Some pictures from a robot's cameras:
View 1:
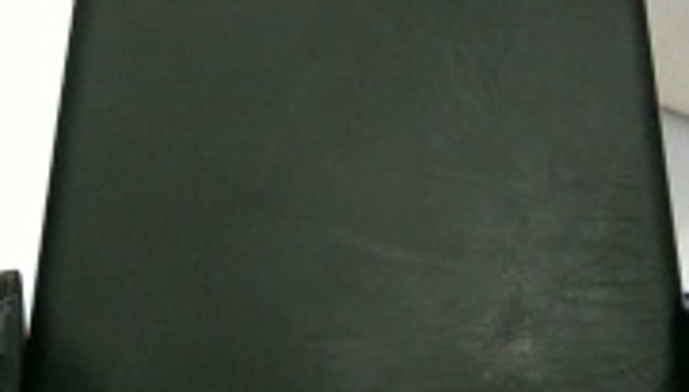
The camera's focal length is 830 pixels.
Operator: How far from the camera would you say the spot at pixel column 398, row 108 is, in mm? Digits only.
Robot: 94
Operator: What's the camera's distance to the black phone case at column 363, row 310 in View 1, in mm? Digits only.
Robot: 83
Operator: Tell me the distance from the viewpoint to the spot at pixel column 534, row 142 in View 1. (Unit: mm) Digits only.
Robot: 93
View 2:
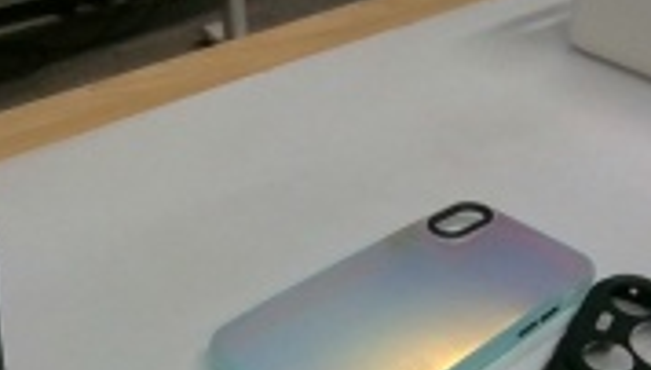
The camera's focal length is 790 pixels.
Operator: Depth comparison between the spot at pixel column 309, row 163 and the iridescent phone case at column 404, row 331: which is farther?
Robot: spot at pixel column 309, row 163
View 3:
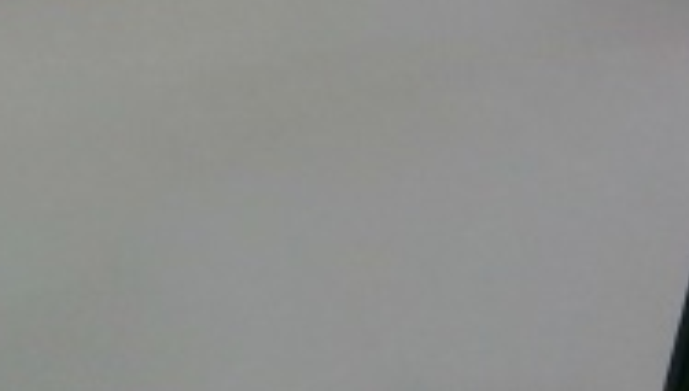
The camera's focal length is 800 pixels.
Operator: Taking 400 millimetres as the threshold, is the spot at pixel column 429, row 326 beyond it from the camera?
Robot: nope
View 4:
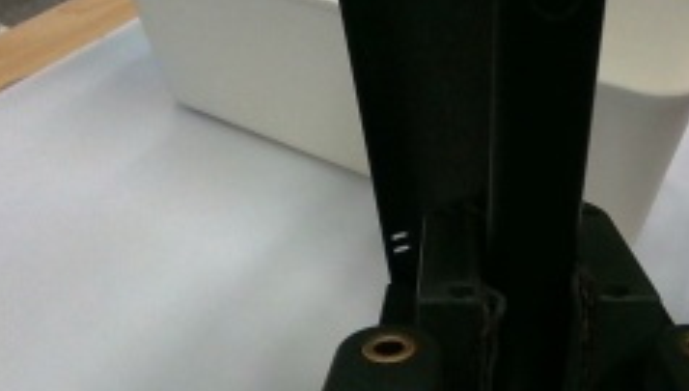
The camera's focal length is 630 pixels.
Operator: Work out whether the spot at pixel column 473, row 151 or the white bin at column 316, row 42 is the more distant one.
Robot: white bin at column 316, row 42
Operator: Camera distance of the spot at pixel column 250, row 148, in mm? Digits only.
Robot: 340
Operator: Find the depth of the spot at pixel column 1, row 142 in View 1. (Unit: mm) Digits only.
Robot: 299
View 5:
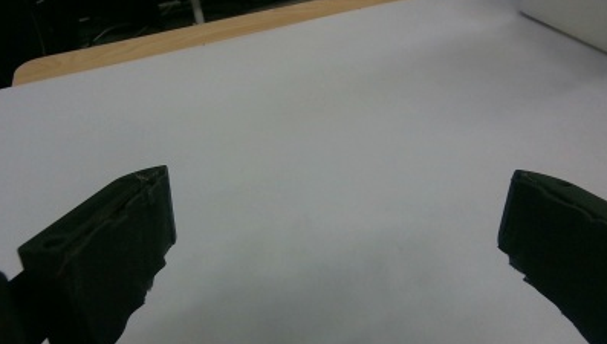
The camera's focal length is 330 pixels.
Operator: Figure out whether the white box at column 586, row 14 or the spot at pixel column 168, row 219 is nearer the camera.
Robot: spot at pixel column 168, row 219
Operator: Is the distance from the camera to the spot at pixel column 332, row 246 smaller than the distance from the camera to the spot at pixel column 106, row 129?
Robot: yep
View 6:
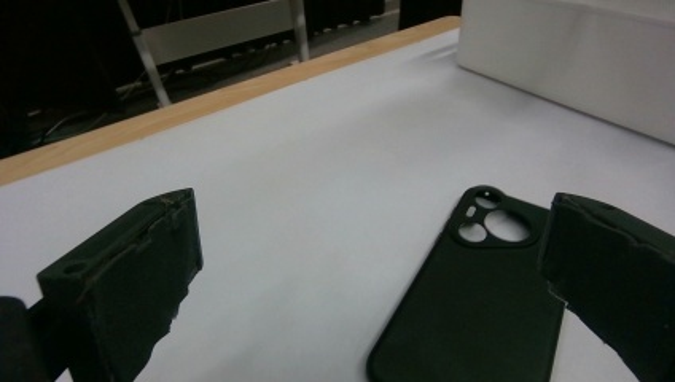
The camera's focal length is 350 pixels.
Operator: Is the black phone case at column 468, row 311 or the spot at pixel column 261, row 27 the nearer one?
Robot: black phone case at column 468, row 311
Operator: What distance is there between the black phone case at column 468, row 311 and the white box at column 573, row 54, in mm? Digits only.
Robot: 279
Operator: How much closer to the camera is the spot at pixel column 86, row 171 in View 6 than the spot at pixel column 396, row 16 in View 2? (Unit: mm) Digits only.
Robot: 309
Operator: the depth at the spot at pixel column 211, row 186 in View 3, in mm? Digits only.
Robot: 275
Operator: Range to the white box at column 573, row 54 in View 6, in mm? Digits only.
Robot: 319
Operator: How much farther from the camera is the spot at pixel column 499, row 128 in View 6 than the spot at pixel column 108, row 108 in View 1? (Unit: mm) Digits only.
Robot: 236
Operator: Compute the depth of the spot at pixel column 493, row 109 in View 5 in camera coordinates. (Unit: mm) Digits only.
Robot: 276
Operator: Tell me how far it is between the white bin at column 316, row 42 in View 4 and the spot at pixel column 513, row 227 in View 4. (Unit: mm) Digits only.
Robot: 205
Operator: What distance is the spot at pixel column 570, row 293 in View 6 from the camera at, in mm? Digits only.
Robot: 81
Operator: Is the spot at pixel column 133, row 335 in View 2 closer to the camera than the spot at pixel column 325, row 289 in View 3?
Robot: nope
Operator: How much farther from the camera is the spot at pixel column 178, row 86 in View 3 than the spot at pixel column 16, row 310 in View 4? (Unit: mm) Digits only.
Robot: 43
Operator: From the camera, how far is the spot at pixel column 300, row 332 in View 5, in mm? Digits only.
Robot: 162
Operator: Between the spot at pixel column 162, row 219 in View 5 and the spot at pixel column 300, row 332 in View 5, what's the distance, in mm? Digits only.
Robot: 108
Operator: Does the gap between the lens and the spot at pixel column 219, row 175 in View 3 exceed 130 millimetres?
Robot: yep
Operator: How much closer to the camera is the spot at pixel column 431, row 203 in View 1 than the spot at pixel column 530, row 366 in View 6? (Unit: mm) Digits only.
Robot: 72
